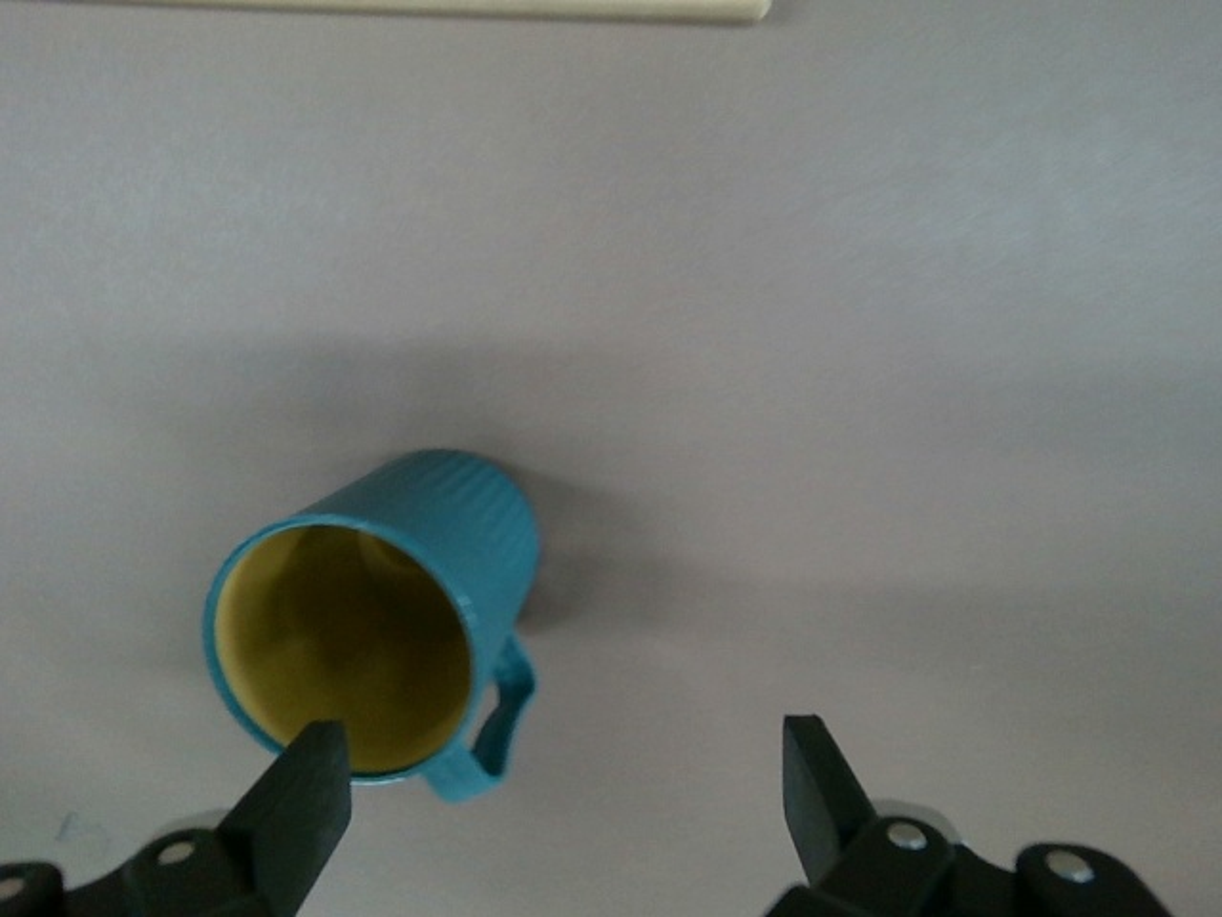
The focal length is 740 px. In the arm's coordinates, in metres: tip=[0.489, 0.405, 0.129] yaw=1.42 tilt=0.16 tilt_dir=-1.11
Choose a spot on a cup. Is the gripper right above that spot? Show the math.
Cup: at (371, 614)
Where the gripper would land: (627, 546)
Offset right in the image ≈ -0.092 m
Offset up in the image ≈ -0.019 m
Image right, in the arm's axes = (cos(yaw), sin(yaw)) = (cos(1.42), sin(1.42)) = (0.150, 0.989)
Image up, in the arm's axes = (-sin(yaw), cos(yaw)) = (-0.989, 0.150)
Move = offset right * image right + offset up * image up = -0.092 * (0.150, 0.989) + (-0.019) * (-0.989, 0.150) = (0.005, -0.094) m
Target = tip + move = (0.489, 0.405) + (0.005, -0.094) = (0.494, 0.311) m
Distance to move = sqrt(0.005^2 + (-0.094)^2) = 0.094 m
Lined up (within 0.02 m)? 0.094 >= 0.02, so no
